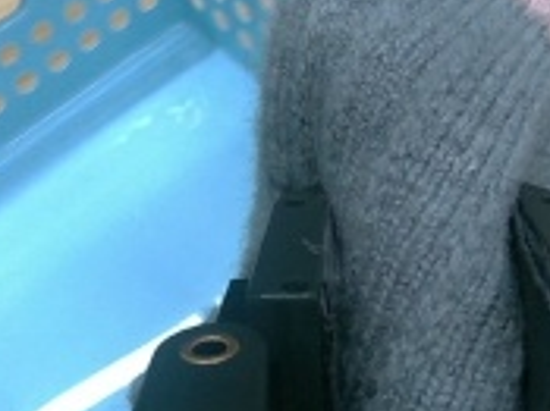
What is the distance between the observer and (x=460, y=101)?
0.101 m

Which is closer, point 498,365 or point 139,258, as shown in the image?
point 498,365

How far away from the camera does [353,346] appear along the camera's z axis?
94 mm

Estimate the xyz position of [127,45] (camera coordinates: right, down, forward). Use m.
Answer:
(-0.061, -0.068, 0.308)

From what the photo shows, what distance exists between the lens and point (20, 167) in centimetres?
29.3

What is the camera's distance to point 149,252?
10.73 inches

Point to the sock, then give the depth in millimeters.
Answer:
(422,192), 97 millimeters

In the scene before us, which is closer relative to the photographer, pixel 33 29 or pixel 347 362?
pixel 347 362

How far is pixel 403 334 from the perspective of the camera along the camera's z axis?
0.302 ft

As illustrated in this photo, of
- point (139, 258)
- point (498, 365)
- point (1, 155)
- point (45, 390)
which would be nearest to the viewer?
point (498, 365)

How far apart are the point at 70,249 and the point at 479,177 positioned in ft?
0.686

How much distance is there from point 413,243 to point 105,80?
0.784ft

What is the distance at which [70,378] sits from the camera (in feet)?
0.827

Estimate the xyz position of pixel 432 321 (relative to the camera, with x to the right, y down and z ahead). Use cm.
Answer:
(2.2, 1.6, 9.2)

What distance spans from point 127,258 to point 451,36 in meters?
0.193

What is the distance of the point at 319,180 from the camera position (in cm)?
11.5

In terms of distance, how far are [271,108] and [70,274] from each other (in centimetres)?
17.3

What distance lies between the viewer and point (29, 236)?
280 millimetres
